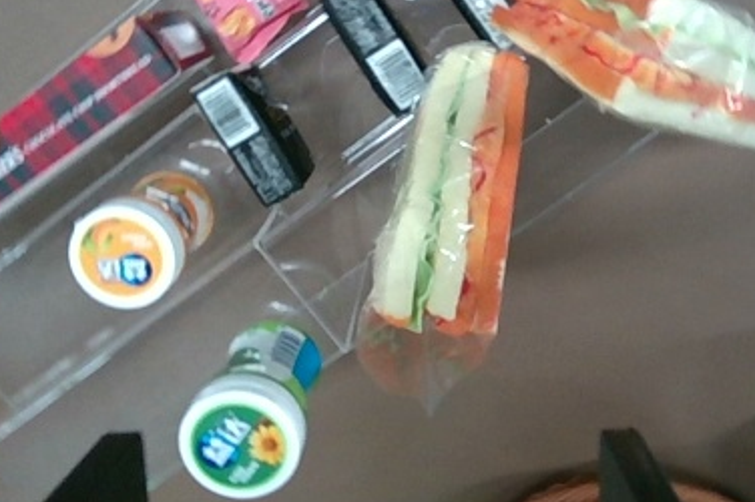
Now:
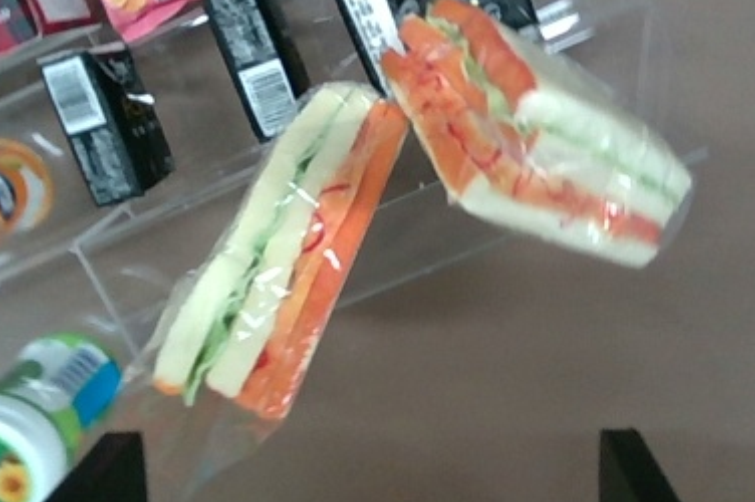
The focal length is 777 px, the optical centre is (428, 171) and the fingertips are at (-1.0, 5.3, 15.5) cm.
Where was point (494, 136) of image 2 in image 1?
[629, 45]
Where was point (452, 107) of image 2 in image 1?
[579, 34]
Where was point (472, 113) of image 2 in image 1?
[602, 32]
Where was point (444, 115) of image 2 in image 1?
[574, 42]
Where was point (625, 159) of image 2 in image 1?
[737, 46]
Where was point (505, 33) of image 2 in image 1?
out of view
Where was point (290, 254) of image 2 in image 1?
[463, 194]
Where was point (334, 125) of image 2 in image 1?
[467, 81]
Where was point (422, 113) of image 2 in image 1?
[551, 46]
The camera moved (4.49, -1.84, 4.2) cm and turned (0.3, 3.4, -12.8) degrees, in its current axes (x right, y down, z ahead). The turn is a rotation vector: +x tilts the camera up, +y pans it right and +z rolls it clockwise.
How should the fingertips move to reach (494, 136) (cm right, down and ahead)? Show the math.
Same point in image 1: (629, 45)
Lens distortion: small
Corrected for the turn = (629, 45) rotated by (-0.3, -3.4, 12.8) degrees = (603, 93)
Shift in x = 603 − 494 = 109 px
Pixels from centre = 603 − 428 = 175 px
Depth = (focal length × move right − pixels from centre × move ahead) ÷ shift = (777 × 4.49 − 175 × 4.2) ÷ 109 = (3488.73 − 735) ÷ 109 = 2753.73 ÷ 109 = 25.3 cm
Right of the camera = (x − centre x) × depth ÷ focal length = (494 − 428) × 25.3 ÷ 777 = 2.1 cm
Down from the camera = (y − centre y) × depth ÷ focal length = (136 − 171) × 25.3 ÷ 777 = -1.1 cm
From the fingertips = (right, down, depth) − fingertips = (2.1, -1.1, 25.3) − (-1.0, 5.3, 15.5) = (3.1, -6.4, 9.8) cm
Between the fingers? no
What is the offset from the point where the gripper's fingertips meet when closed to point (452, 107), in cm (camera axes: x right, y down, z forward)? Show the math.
Same point in image 1: (579, 34)
Lens distortion: small
Corrected for the turn = (579, 34) rotated by (-0.3, -3.4, 12.8) degrees = (558, 71)
Shift in x = 558 − 452 = 106 px
Pixels from centre = 558 − 428 = 130 px
Depth = (focal length × move right − pixels from centre × move ahead) ÷ shift = (777 × 4.49 − 130 × 4.2) ÷ 106 = (3488.73 − 546) ÷ 106 = 2942.73 ÷ 106 = 27.8 cm
Right of the camera = (x − centre x) × depth ÷ focal length = (452 − 428) × 27.8 ÷ 777 = 0.9 cm
Down from the camera = (y − centre y) × depth ÷ focal length = (107 − 171) × 27.8 ÷ 777 = -2.3 cm
From the fingertips = (right, down, depth) − fingertips = (0.9, -2.3, 27.8) − (-1.0, 5.3, 15.5) = (1.9, -7.6, 12.3) cm
Between the fingers? no
